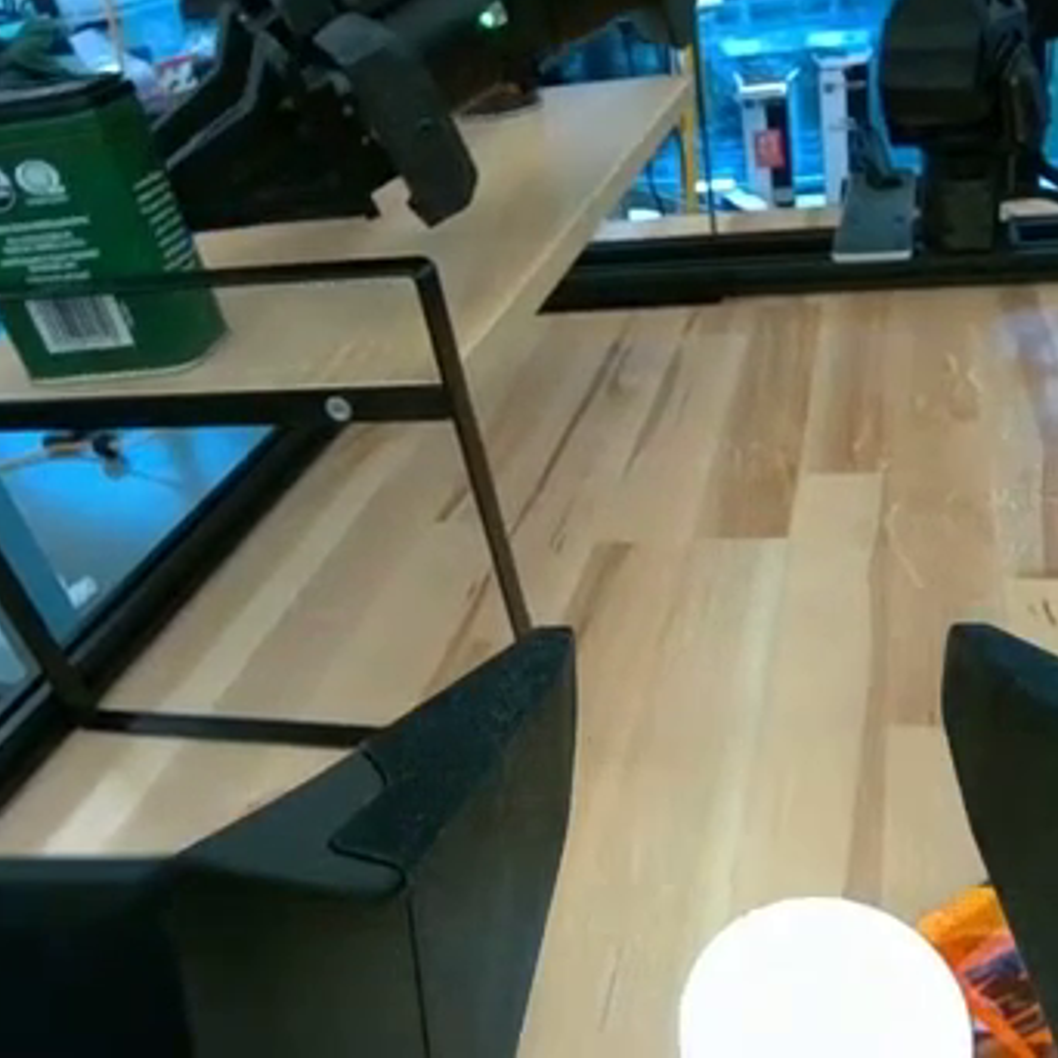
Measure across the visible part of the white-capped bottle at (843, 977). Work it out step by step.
Actual span ≈ 4.2 cm
Edge pixels: (688, 977), (954, 977)
Span in the image = 954 - 688 = 266 px
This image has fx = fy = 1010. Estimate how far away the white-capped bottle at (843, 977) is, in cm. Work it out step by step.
Depth = focal length * actual span / span in the image = 1010 * 4.2 / 266 = 15.9 cm
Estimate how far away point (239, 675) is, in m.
0.415
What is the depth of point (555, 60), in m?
0.361
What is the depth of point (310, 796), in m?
0.069
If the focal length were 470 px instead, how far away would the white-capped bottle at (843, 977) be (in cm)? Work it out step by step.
Depth = focal length * actual span / span in the image = 470 * 4.2 / 266 = 7.4 cm
